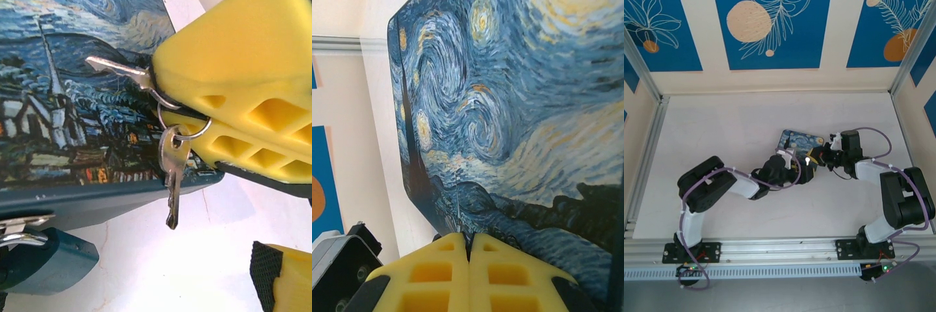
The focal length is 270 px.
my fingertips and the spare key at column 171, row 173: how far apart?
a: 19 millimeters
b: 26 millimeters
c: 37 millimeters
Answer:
c
